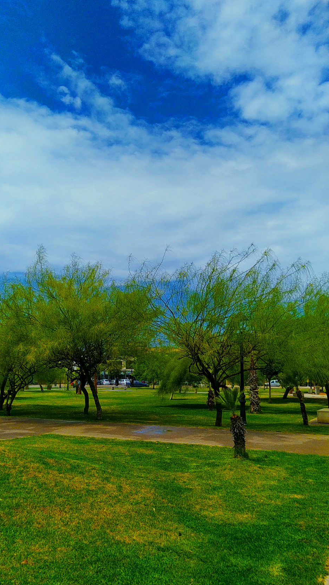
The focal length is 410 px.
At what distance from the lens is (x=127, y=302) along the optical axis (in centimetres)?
1628

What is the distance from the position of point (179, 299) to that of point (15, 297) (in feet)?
24.5

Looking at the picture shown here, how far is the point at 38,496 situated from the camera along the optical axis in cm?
529

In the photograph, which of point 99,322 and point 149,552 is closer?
point 149,552

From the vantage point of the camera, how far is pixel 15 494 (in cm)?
519

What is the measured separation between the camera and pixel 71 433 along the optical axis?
13320 millimetres

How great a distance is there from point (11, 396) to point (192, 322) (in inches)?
447

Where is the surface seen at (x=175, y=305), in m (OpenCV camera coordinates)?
(0.42, 0.50, 15.60)

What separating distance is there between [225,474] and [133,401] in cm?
2443

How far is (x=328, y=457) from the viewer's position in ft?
31.7

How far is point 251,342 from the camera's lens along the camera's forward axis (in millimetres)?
15311

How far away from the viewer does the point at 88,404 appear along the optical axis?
70.2 feet

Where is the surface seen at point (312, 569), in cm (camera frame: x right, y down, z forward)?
(148, 278, 406)

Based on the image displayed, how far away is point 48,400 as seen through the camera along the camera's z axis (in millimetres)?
32131

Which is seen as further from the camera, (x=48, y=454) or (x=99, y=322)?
(x=99, y=322)

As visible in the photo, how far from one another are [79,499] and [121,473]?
73.2 inches

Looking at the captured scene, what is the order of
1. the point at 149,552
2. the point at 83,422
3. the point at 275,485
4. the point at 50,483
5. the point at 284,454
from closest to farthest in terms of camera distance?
the point at 149,552, the point at 50,483, the point at 275,485, the point at 284,454, the point at 83,422

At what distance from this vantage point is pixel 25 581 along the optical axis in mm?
3554

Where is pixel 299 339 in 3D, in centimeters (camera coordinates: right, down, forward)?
(548, 192, 1665)

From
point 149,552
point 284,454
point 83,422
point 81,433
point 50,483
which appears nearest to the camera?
point 149,552

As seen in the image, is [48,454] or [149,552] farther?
[48,454]

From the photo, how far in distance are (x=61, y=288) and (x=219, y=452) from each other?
33.1ft

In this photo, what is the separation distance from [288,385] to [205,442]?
76.7 feet
